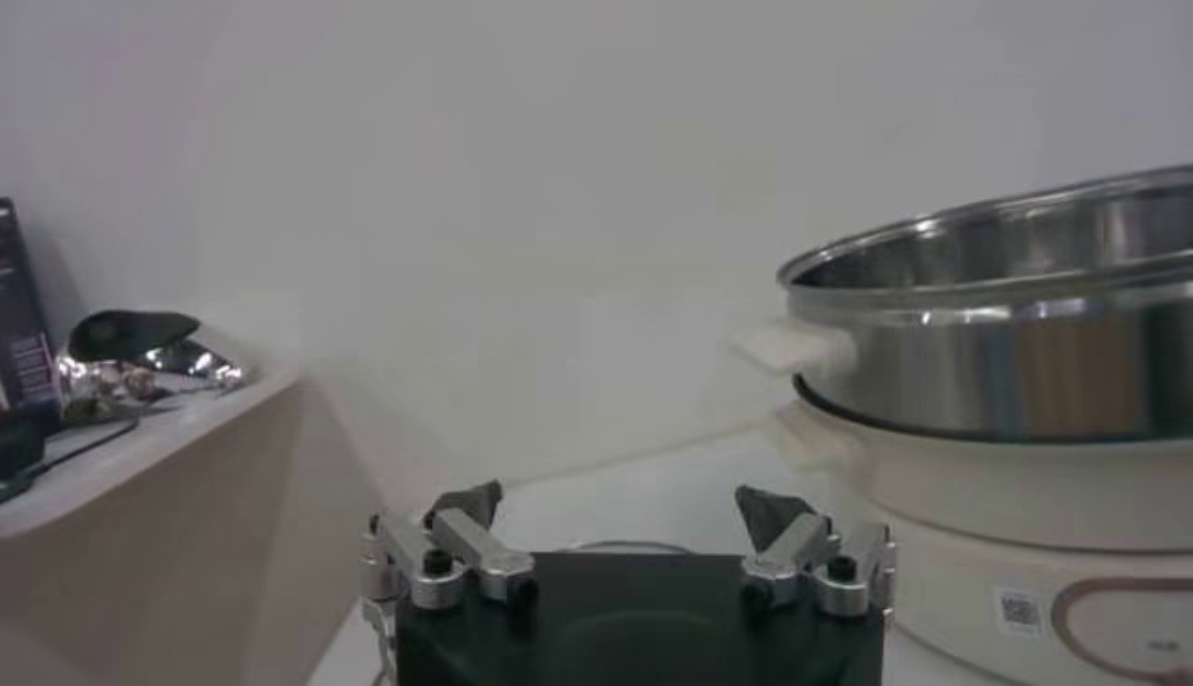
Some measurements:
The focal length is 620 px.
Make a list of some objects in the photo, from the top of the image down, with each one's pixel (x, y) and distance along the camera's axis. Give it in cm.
- shiny silver metal object: [1057, 314], 24.9 cm
- shiny silver metal object: [202, 360], 65.5 cm
- black cable: [21, 483], 42.4 cm
- white electric cooker: [1041, 563], 28.5 cm

